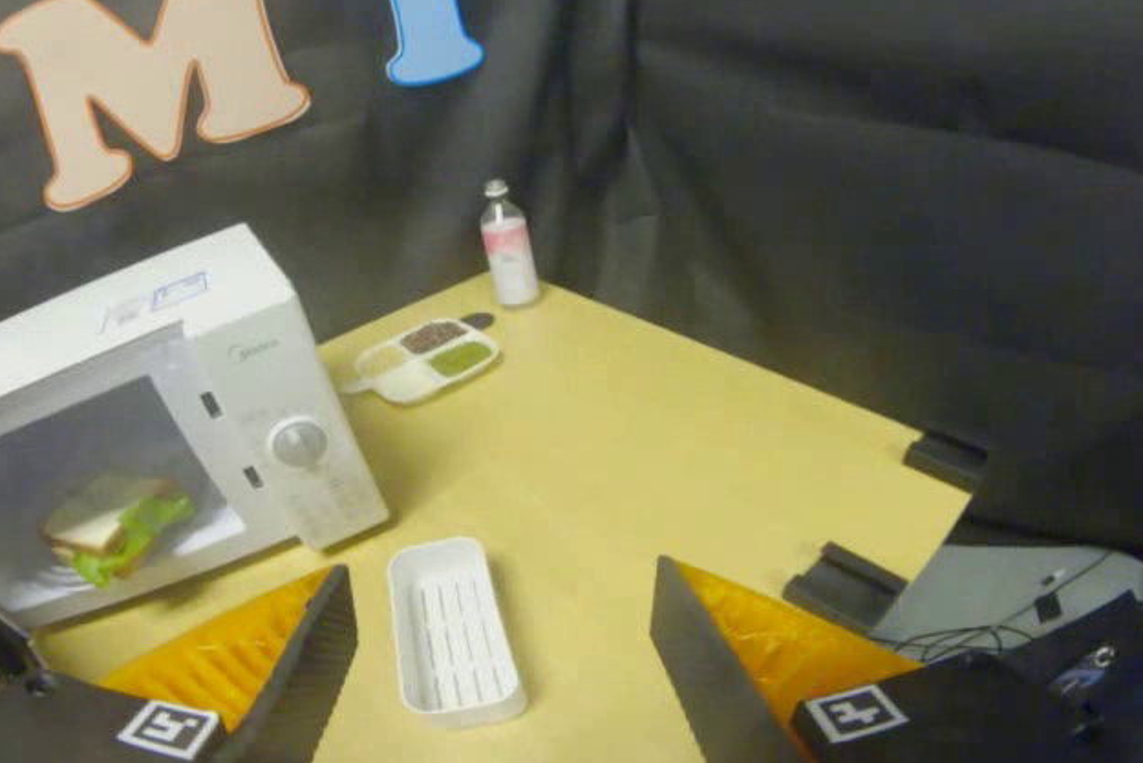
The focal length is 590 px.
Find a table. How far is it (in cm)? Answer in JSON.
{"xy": [675, 427], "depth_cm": 53.3}
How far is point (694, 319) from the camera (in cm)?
115.7
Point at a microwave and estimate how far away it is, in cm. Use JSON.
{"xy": [125, 427], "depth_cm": 59.9}
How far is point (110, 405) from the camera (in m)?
0.588
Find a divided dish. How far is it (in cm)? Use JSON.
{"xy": [421, 361], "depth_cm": 71.3}
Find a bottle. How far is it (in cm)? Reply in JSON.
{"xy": [511, 247], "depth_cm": 76.8}
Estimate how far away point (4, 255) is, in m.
0.553
